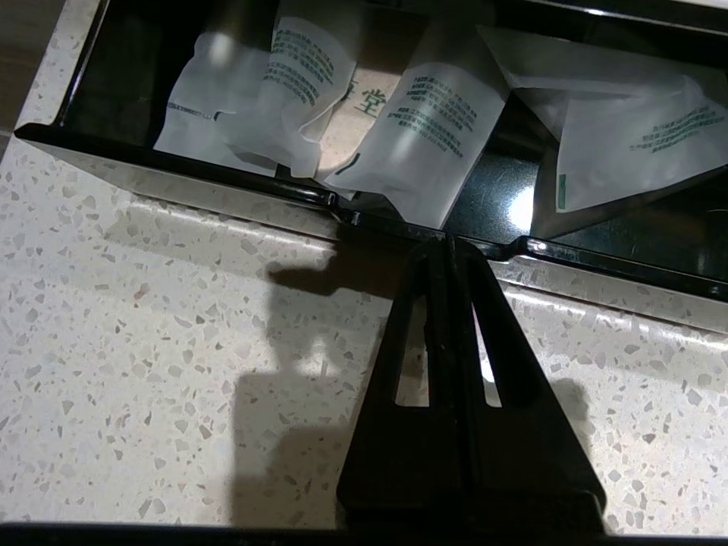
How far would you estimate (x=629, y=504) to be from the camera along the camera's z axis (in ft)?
0.472

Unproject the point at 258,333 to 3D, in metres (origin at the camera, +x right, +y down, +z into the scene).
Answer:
(-0.035, 0.020, 0.170)

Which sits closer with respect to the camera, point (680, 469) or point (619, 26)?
point (619, 26)

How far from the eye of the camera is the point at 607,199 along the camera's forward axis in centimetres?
14.7

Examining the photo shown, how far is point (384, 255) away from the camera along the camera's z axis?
6.37 inches

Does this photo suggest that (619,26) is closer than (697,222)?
Yes

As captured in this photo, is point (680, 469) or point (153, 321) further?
point (153, 321)

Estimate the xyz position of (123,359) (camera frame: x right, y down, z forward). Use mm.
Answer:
(-82, 30, 174)

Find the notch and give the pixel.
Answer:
(387,224)

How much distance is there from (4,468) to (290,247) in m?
0.121

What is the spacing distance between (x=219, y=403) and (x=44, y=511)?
0.221ft

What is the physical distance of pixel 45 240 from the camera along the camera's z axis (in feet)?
0.610

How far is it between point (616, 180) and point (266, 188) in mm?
103

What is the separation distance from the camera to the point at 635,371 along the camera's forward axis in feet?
0.491

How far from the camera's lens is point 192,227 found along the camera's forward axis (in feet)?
0.589

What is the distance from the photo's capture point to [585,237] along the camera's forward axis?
0.157m

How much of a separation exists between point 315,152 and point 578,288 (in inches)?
3.65

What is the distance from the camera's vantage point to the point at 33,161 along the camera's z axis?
0.631 ft
